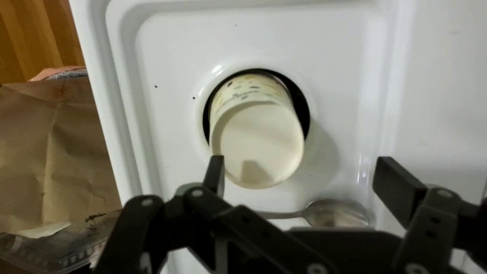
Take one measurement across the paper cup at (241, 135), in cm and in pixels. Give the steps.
True size ≈ 5.8 cm
Edges: (210, 147), (296, 115)
Apparent size = √((296 − 210)² + (147 − 115)²) = 92 px
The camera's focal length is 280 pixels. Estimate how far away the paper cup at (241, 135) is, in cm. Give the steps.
Depth = focal length × true size ÷ apparent size = 280 × 5.8 ÷ 92 = 17.7 cm
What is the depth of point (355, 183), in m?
0.284
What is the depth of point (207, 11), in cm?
22.8
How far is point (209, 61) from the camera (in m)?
0.243
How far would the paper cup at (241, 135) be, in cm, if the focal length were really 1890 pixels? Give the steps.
Depth = focal length × true size ÷ apparent size = 1890 × 5.8 ÷ 92 = 119.2 cm
